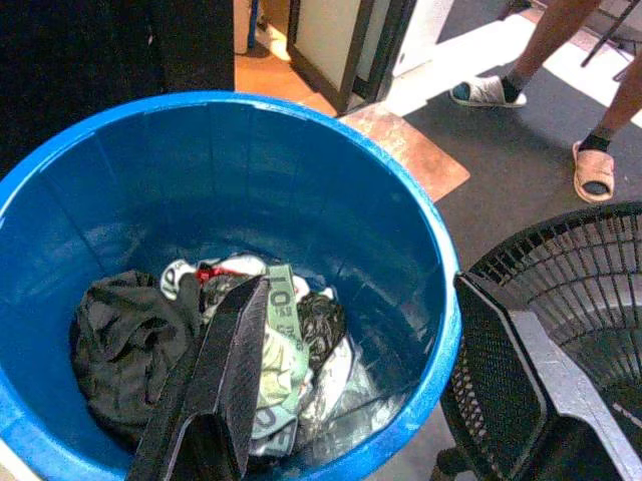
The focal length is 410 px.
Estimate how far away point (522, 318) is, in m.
0.08
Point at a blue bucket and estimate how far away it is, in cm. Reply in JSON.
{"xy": [193, 175], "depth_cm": 39.3}
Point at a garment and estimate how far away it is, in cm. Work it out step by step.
Location: (322, 316)
Opposite edges: (303, 335), (345, 325)
Size in pixels = √((345 - 303)² + (335 - 325)²) = 43 px
Actual size ≈ 5.0 cm
Depth = focal length · actual size / size in pixels = 410 · 5.0 / 43 = 47.7 cm
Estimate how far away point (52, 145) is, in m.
0.28
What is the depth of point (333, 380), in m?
0.43
